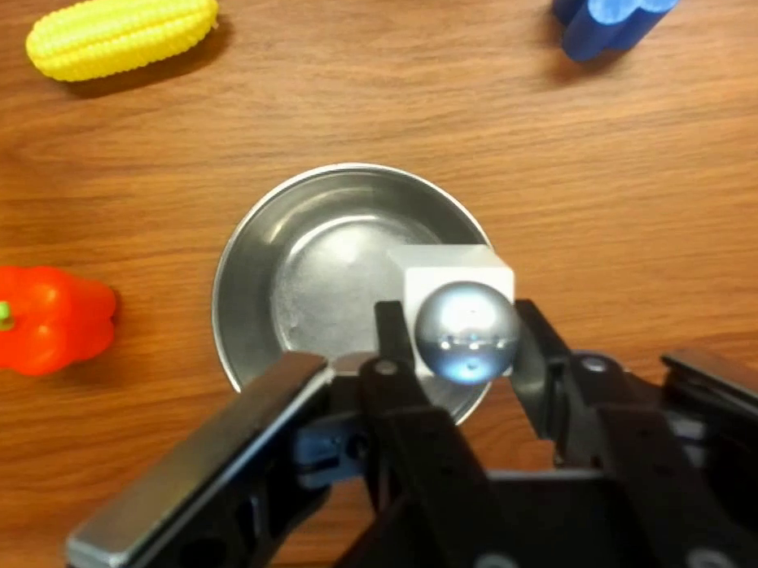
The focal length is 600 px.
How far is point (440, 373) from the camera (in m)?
0.153
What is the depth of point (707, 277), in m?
0.272
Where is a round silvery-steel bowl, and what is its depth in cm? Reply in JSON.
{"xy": [303, 280], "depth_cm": 28.8}
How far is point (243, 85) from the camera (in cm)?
29.5
